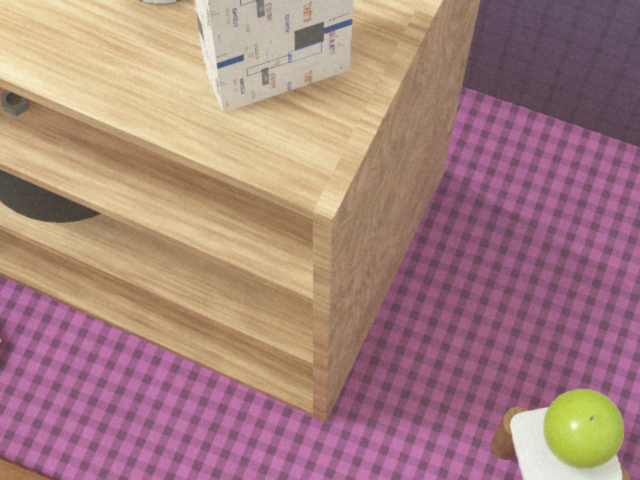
**Kindly provide the distance between the nut at (14, 108) and the spot at (431, 381).
[A] 104.0 centimetres
[B] 51.1 centimetres**
[B] 51.1 centimetres

**camera to the nut at (14, 108) distance pls
[A] 100.6 centimetres
[B] 51.1 centimetres
[C] 26.0 centimetres
[D] 13.2 centimetres**
[A] 100.6 centimetres

**Looking at this photo, what's the depth of the spot at (1, 313)?
[A] 66.3 centimetres
[B] 93.0 centimetres
[C] 47.2 centimetres
[D] 130.5 centimetres**
[D] 130.5 centimetres

**How far into the scene is the spot at (494, 77), counting from the camera?
[A] 181.8 centimetres
[B] 357.2 centimetres**
[A] 181.8 centimetres

**What distance is there between the spot at (97, 2) and the spot at (155, 41)?
[A] 7.5 centimetres
[B] 3.5 centimetres
[C] 5.1 centimetres
[D] 10.9 centimetres**
[C] 5.1 centimetres

**Let me know the depth of the spot at (431, 381).
[A] 127.9 centimetres
[B] 192.0 centimetres**
[A] 127.9 centimetres

**Let me know whether the spot at (155, 41) is farther from the camera than 50 centimetres.
[A] No
[B] Yes**
[B] Yes

